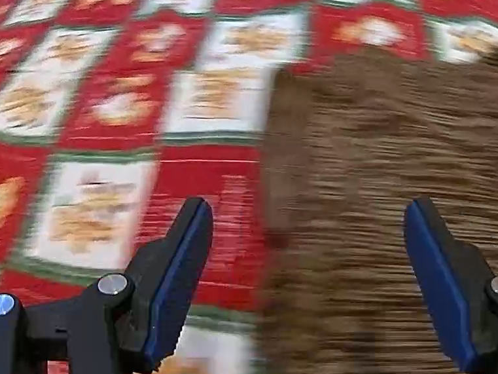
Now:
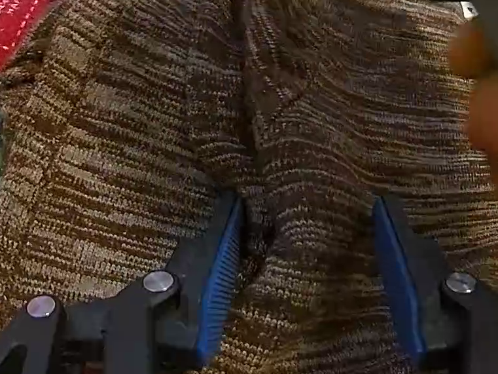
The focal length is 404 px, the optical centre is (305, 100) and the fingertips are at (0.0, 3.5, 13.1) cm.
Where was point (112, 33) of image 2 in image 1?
[337, 277]
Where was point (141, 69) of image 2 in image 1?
[371, 296]
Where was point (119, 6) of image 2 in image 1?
[334, 252]
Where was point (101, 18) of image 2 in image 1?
[323, 266]
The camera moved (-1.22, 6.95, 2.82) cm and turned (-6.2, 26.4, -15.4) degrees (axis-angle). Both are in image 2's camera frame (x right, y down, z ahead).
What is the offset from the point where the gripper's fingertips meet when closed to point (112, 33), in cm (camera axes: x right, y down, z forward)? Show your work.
Match in image 1: (337, 277)
Lens distortion: too large to triangulate
Depth ≈ 12.1 cm
Right of the camera ≈ -6.4 cm
Down from the camera ≈ -2.2 cm
From the fingertips = (right, down, depth) - fingertips = (-6.4, -2.2, 12.1) - (0.0, 3.5, 13.1) = (-6.4, -5.7, -1.0) cm
Between the fingers? no
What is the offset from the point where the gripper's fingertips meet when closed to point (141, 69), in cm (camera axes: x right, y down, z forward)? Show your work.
Match in image 1: (371, 296)
Lens distortion: too large to triangulate
Depth ≈ 12.4 cm
Right of the camera ≈ -5.4 cm
Down from the camera ≈ -1.0 cm
From the fingertips = (right, down, depth) - fingertips = (-5.4, -1.0, 12.4) - (0.0, 3.5, 13.1) = (-5.4, -4.5, -0.7) cm
Between the fingers? no
